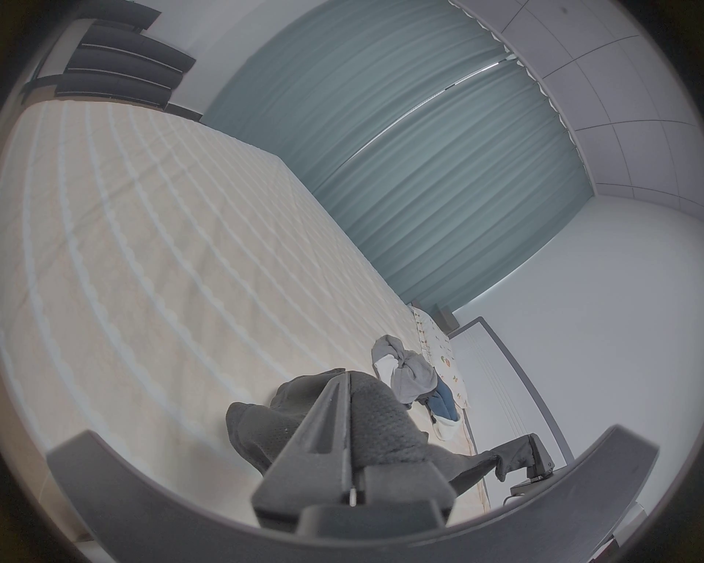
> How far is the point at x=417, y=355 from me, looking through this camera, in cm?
56.7 cm
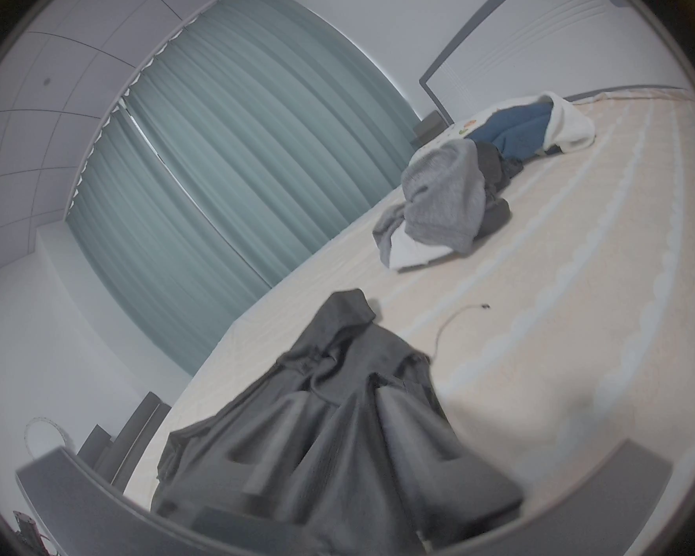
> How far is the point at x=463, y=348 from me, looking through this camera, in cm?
13.8 cm
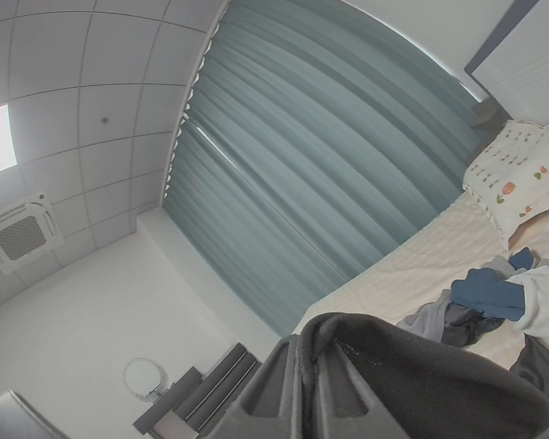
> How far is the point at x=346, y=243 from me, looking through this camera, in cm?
172.7 cm
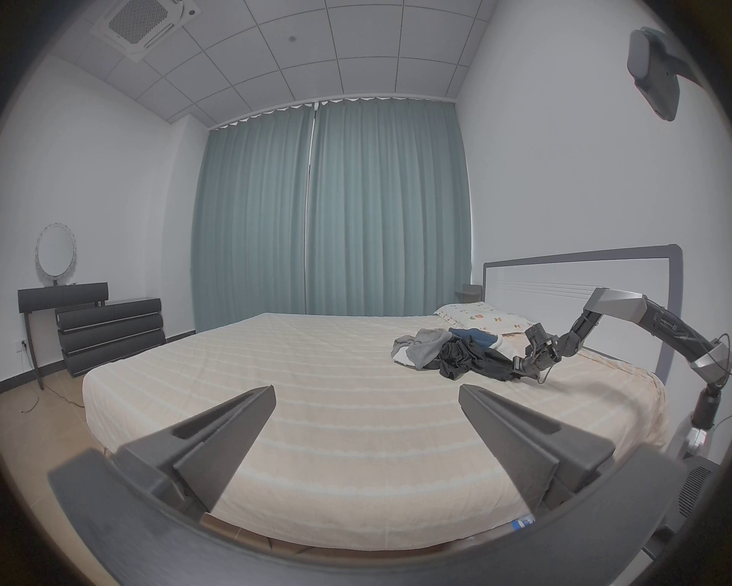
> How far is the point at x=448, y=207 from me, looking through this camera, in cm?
183.7 cm
